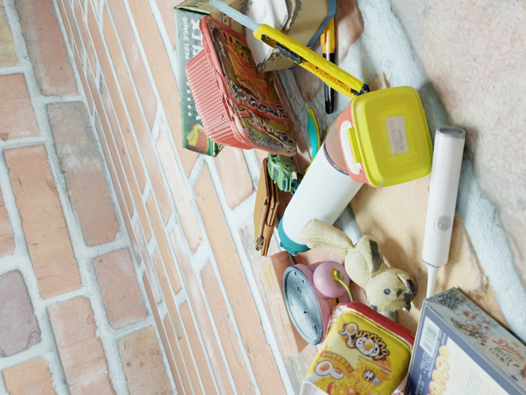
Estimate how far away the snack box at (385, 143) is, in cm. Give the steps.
Opposite edges: (374, 90), (395, 185)
Physical size parallel to the image plane ≈ 9.7 cm
Size in the image = √((395 − 374)² + (185 − 90)²) = 97 px
Focal length ≈ 510 px
Distance from the camera = focal length × physical size ÷ size in the image = 510 × 9.7 ÷ 97 = 51.0 cm
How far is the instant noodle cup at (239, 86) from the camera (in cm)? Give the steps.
Opposite edges: (205, 15), (257, 149)
Physical size parallel to the image plane ≈ 19.4 cm
Size in the image = √((257 − 205)² + (149 − 15)²) = 144 px
Distance from the camera = focal length × physical size ÷ size in the image = 510 × 19.4 ÷ 144 = 68.7 cm
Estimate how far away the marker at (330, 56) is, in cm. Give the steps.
Opposite edges: (330, 21), (330, 114)
Physical size parallel to the image plane ≈ 11.2 cm
Size in the image = 114 − 21 = 93 px
Distance from the camera = focal length × physical size ÷ size in the image = 510 × 11.2 ÷ 93 = 61.4 cm
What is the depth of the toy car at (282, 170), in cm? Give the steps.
Opposite edges: (282, 155), (282, 191)
Physical size parallel to the image plane ≈ 5.3 cm
Size in the image = 191 − 155 = 36 px
Distance from the camera = focal length × physical size ÷ size in the image = 510 × 5.3 ÷ 36 = 75.1 cm
